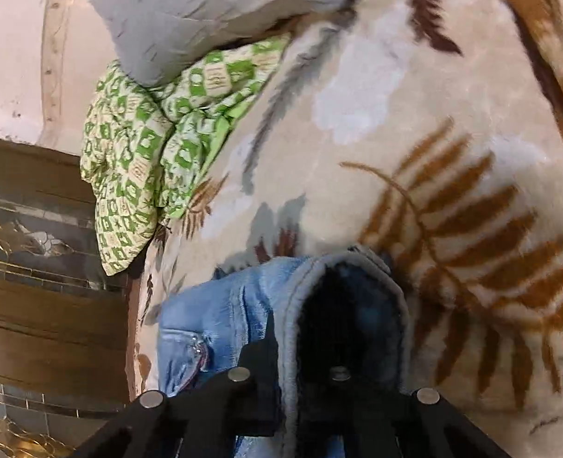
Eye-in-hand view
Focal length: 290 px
What's the distance from my viewpoint to point (164, 435)? I need it in cm.
5.4 cm.
Quick sanity check: point (478, 340) more than 20 cm out from the camera? (Y/N)
N.
Give the depth of point (453, 262) relative to the camera. I need it in cm.
11.1 cm.
Point (420, 223) vs point (287, 414), which is nearer the lens?
Point (287, 414).
closer to camera: point (142, 363) or point (230, 181)?
Point (230, 181).
Taking depth into account, what's the distance between point (287, 414) and point (164, 435)? I need it in cm.
3.6 cm.
What's the distance between point (478, 340) and point (420, 223)? I need it in cm.
6.5 cm.
